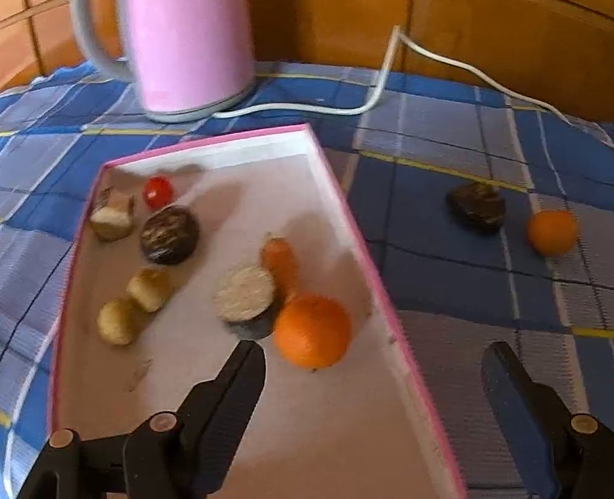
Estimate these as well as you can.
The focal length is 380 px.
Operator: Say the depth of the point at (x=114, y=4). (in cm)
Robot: 48.5 cm
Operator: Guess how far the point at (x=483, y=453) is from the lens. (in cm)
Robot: 15.6 cm
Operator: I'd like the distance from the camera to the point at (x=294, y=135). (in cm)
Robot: 31.0 cm
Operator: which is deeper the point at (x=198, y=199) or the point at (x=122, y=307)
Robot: the point at (x=198, y=199)
